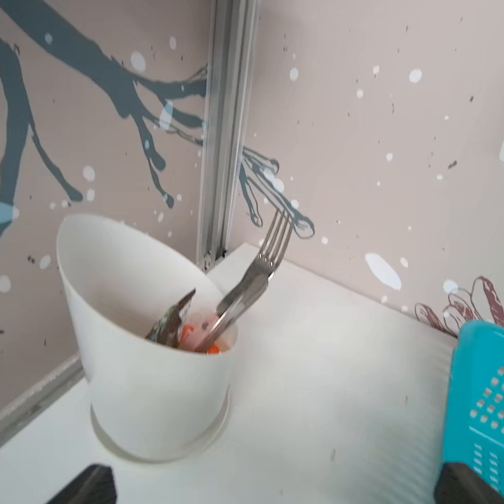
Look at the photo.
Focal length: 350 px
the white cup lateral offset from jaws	left 7.5 centimetres
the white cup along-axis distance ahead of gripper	10.2 centimetres
